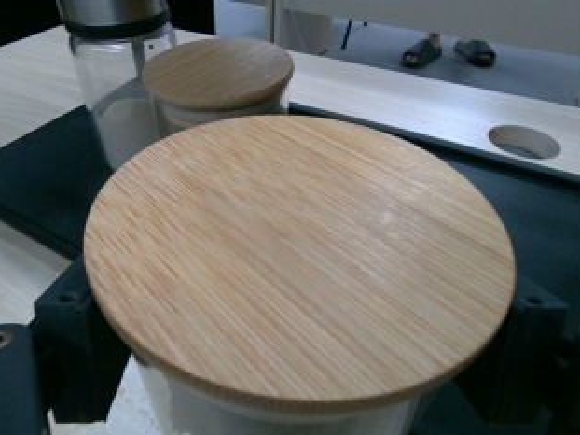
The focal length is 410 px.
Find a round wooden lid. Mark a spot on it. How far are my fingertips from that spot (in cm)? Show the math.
Where the fingertips would meet: pixel (274, 248), depth ≈ 11.2 cm
Round wooden lid: pixel (299, 252), depth ≈ 7.1 cm
Ahead = object depth − fingertip depth = 7.1 − 11.2 = -4.1 cm
Right of the fingertips ≈ 0.1 cm
Down from the fingertips ≈ -0.2 cm
Straight-line distance = √(ahead² + right² + down²) = √((-4.1)² + 0.1² + (-0.2)²) = 4.1 cm
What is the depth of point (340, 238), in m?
0.073
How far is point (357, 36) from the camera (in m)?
2.523
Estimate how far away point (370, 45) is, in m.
2.414
